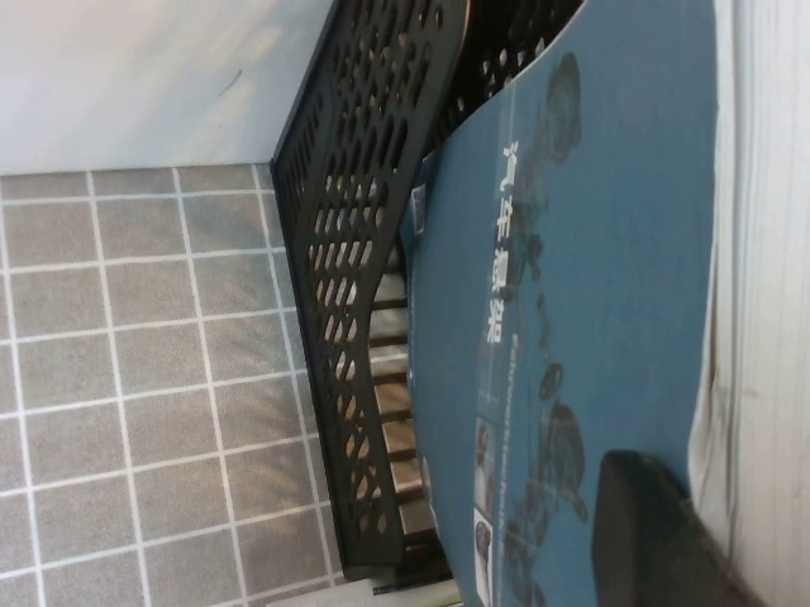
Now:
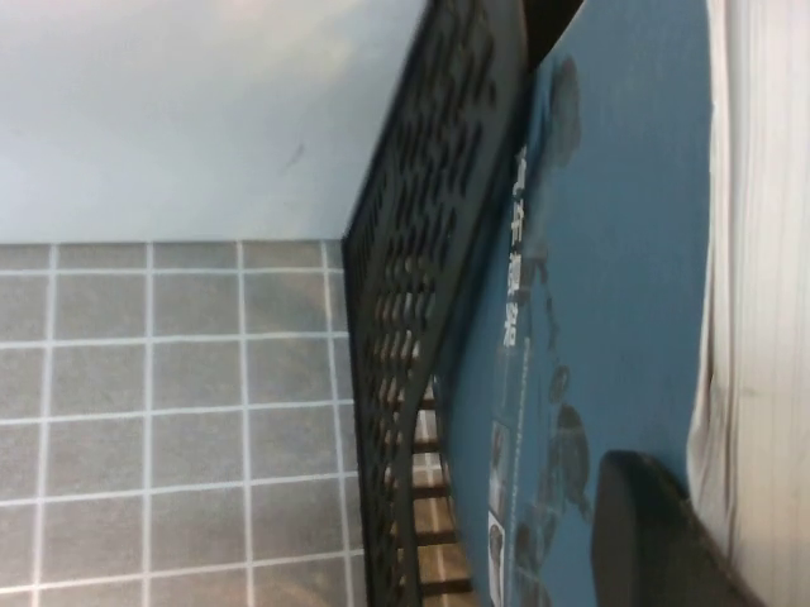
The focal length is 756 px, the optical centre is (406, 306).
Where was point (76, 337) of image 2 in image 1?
[30, 263]
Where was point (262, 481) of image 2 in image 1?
[223, 382]
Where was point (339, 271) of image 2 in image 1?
[271, 191]
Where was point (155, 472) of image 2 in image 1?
[124, 380]
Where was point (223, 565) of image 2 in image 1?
[198, 456]
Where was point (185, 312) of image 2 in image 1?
[132, 236]
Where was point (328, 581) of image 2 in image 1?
[291, 460]
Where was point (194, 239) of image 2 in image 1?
[132, 166]
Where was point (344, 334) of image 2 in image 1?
[282, 249]
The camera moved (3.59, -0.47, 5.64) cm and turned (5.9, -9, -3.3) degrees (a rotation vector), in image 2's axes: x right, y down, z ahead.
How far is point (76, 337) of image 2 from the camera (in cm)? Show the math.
In image 1: (30, 263)
Lens distortion: small
Corrected for the turn = (30, 263) rotated by (-5.9, 9, 3.3) degrees = (170, 324)
Parallax in x = 170 - 76 = 94 px
Pixels from centre = 170 - 406 = -236 px
Depth = (focal length · move right - pixels from centre · move ahead) / parallax = (756 · 3.59 - (-236) · 5.64) / 94 = (2714.04 - (-1331.04)) / 94 = 4045.08 / 94 = 43.0 cm
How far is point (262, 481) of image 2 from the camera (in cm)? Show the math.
In image 1: (223, 382)
Lens distortion: small
Corrected for the turn = (223, 382) rotated by (-5.9, 9, 3.3) degrees = (337, 452)
Parallax in x = 337 - 262 = 75 px
Pixels from centre = 337 - 406 = -69 px
Depth = (focal length · move right - pixels from centre · move ahead) / parallax = (756 · 3.59 - (-69) · 5.64) / 75 = (2714.04 - (-389.16)) / 75 = 3103.2 / 75 = 41.4 cm
